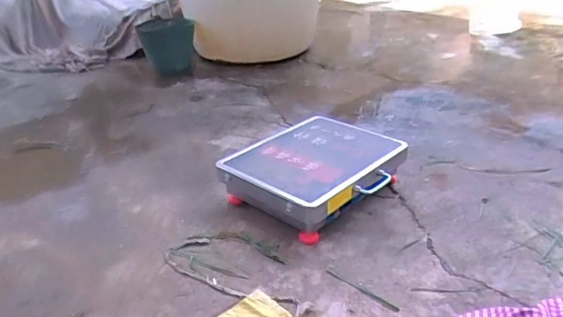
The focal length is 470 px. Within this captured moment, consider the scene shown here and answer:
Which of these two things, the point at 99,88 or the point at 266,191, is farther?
the point at 99,88

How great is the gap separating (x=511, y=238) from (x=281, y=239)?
503mm

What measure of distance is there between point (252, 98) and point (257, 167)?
0.671 meters

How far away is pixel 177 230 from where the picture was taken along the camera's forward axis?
1.067m

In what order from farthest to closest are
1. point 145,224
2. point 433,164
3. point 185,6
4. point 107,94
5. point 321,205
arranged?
point 185,6, point 107,94, point 433,164, point 145,224, point 321,205

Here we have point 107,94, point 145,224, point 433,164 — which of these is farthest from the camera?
point 107,94

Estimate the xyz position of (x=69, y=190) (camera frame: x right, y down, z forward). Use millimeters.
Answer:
(-551, 83, 1210)

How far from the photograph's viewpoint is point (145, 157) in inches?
52.73

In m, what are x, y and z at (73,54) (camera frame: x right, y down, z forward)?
(-0.919, -0.460, 2.061)

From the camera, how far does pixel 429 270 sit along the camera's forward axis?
3.074ft

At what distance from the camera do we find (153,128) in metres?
1.495

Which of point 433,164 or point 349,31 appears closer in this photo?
point 433,164

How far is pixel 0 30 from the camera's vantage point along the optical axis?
2.102 m

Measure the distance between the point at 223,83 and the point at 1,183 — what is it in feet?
2.796

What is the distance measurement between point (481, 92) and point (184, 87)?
119.7cm

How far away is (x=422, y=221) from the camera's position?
3.539 ft

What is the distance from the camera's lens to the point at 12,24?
211.8 centimetres

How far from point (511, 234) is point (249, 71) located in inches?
50.73

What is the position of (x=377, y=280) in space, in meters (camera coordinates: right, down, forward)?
(0.187, 0.240, 0.912)

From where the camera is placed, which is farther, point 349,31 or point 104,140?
point 349,31

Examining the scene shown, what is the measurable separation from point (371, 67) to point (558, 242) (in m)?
1.349

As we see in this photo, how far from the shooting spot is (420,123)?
1567mm

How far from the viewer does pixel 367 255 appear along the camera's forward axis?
3.243 feet
